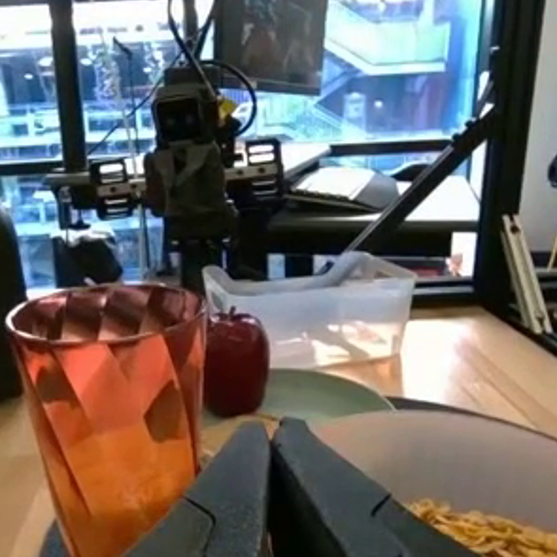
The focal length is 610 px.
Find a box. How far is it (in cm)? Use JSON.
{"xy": [335, 321], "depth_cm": 58.7}
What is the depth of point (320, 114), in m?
3.378
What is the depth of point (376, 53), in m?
3.288
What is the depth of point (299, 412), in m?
0.506
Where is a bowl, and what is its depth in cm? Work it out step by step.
Location: (459, 459)
Endpoints: (486, 512), (518, 427)
Apparent size = √((518 − 486)² + (512 − 427)²) = 91 px
Actual size ≈ 5.0 cm
Distance from the camera = focal length × actual size / apparent size = 610 × 5.0 / 91 = 33.5 cm
